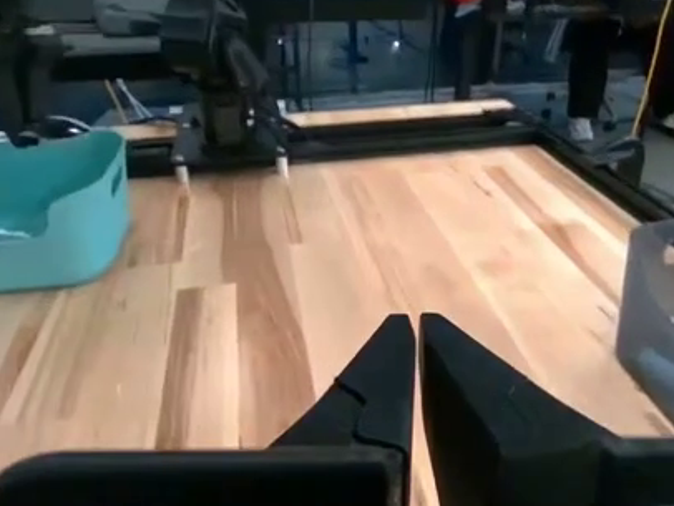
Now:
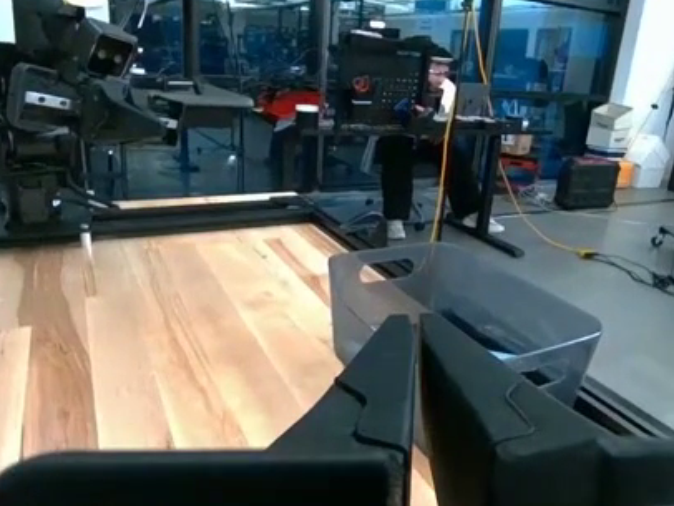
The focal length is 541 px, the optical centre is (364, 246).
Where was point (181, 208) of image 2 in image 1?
[380, 124]
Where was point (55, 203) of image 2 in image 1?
[249, 122]
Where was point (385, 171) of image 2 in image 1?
[575, 61]
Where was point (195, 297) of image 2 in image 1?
[414, 252]
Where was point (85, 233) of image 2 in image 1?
[281, 157]
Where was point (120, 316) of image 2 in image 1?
[331, 274]
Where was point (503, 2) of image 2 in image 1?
out of view
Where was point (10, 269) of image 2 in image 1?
[209, 201]
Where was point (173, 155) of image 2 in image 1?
[341, 44]
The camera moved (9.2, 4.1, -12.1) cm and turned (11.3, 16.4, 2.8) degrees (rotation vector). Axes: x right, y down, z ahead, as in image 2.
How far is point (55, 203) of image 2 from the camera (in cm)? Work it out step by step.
Same point in image 1: (249, 122)
Lens distortion: small
Without the rotation = (249, 122) rotated by (-11.3, -16.4, -2.8) degrees = (73, 234)
Parallax in y = 234 − 203 = 31 px
Pixels from centre = 234 − 246 = -12 px
Depth = (focal length × move down − pixels from centre × move ahead) ÷ parallax = (541 × 4.1 − (-12) × (-12.1)) ÷ 31 = (2218.1 − 145.2) ÷ 31 = 2072.9 ÷ 31 = 66.9 cm
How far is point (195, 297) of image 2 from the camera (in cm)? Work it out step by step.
Same point in image 1: (414, 252)
Lens distortion: small
Without the rotation = (414, 252) rotated by (-11.3, -16.4, -2.8) degrees = (260, 363)
Parallax in y = 363 − 297 = 66 px
Pixels from centre = 363 − 246 = 117 px
Depth = (focal length × move down − pixels from centre × move ahead) ÷ parallax = (541 × 4.1 − 117 × (-12.1)) ÷ 66 = (2218.1 − (-1415.7)) ÷ 66 = 3633.8 ÷ 66 = 55.1 cm
